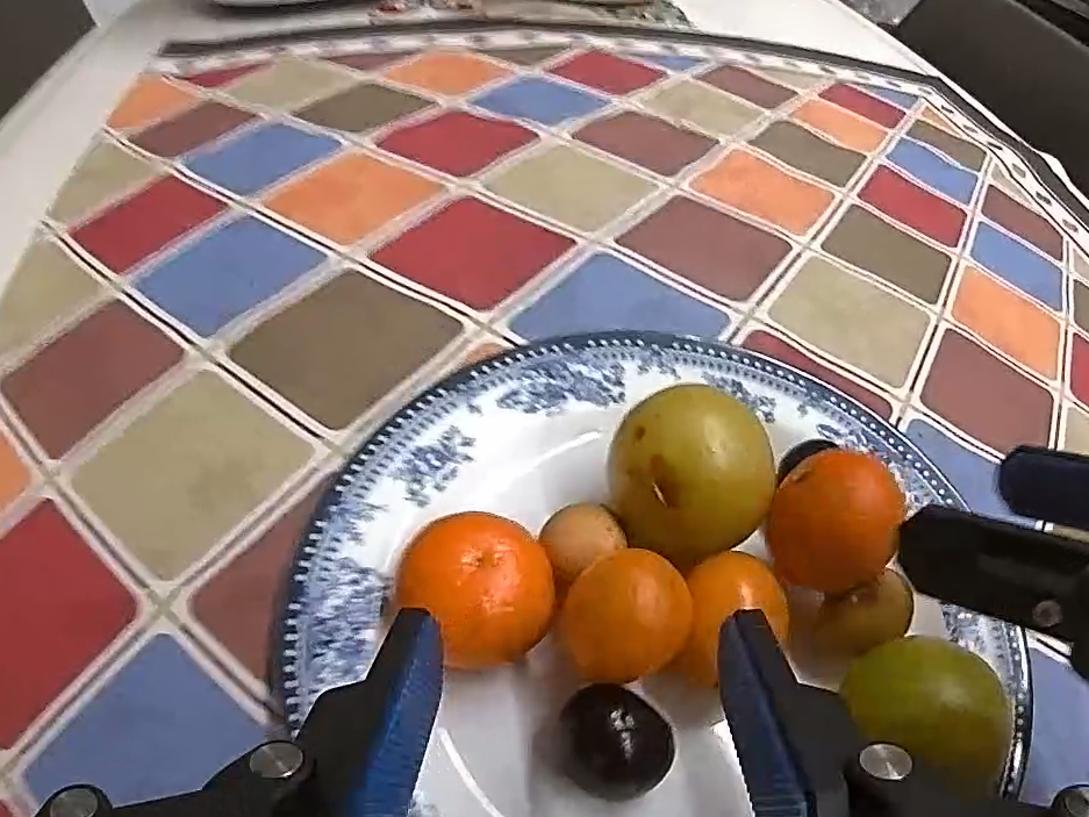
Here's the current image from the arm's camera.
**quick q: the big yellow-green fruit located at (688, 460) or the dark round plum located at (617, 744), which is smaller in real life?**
dark round plum

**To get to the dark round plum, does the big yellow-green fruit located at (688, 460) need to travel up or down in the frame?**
down

